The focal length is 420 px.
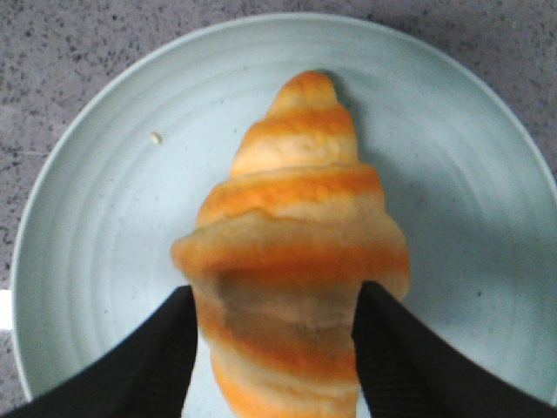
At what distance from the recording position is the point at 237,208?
0.139 meters

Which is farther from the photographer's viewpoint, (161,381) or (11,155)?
(11,155)

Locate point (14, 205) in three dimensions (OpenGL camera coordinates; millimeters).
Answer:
(-109, -2, -176)

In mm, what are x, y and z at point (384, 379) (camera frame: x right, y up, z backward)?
(22, -39, -93)

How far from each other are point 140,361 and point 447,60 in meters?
0.139

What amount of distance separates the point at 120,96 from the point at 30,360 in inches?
3.91

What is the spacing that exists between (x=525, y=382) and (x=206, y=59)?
0.171 meters

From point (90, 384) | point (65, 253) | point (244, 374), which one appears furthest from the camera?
point (65, 253)

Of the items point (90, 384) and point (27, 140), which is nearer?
point (90, 384)

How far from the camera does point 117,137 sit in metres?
0.164

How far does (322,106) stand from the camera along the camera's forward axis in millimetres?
152

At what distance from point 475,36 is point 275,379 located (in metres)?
0.157

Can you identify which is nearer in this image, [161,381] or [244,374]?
[161,381]

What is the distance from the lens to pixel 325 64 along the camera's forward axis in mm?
166

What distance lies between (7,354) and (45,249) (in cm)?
5.6

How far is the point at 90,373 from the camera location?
7.5cm

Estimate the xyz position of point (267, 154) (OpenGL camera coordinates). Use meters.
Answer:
(-0.005, 0.015, -0.144)

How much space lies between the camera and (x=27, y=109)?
0.176 meters

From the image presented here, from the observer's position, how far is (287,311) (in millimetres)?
129

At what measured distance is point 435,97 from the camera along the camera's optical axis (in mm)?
162

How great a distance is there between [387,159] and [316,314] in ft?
0.249

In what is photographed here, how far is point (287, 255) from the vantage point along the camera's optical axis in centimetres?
12.8

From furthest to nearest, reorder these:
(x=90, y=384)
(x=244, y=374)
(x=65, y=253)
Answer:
(x=65, y=253) → (x=244, y=374) → (x=90, y=384)
